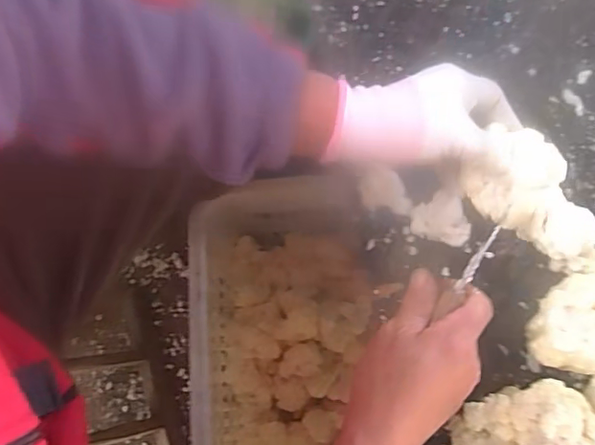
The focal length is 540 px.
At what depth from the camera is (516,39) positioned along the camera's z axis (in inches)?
19.75

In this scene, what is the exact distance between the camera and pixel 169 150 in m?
0.360

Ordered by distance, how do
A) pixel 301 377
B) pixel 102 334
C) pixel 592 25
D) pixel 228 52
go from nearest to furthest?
pixel 228 52, pixel 592 25, pixel 301 377, pixel 102 334

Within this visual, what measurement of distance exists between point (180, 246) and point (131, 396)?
241 millimetres

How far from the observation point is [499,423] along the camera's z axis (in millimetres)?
352

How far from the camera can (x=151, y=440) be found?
788 mm

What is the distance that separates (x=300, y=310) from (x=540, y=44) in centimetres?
36.4

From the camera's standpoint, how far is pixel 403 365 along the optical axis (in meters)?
0.309

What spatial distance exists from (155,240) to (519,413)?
668mm

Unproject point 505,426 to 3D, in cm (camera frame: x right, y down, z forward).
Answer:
(14.5, 14.2, 35.1)

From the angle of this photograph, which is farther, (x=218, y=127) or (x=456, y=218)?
(x=456, y=218)

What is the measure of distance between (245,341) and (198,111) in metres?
0.329

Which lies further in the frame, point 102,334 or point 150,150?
point 102,334

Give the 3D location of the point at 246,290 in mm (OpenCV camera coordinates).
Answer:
(-59, 82, 645)

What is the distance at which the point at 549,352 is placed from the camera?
14.35 inches

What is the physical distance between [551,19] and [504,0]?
0.159ft

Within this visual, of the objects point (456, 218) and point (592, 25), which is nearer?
point (456, 218)

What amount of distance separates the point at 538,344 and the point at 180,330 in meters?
0.594

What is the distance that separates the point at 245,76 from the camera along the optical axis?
1.118 feet

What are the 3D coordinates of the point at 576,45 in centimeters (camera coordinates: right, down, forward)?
(26.1, -16.5, 49.1)

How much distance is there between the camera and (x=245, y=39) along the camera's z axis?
13.24 inches

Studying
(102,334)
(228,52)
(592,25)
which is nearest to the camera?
(228,52)

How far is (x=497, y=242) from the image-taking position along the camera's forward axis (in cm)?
44.7
